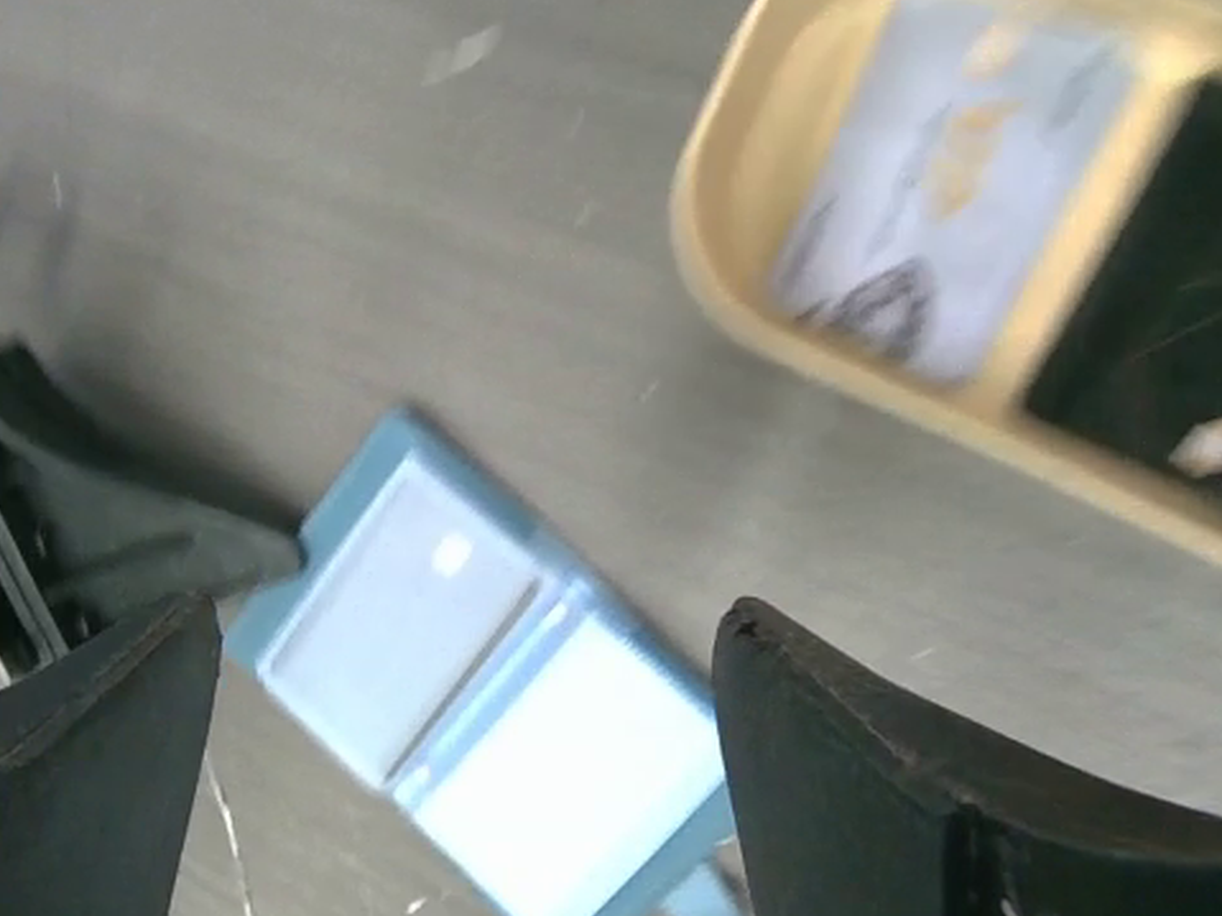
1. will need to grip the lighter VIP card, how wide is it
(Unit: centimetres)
5.7 cm
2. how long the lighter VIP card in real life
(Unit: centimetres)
8.6 cm
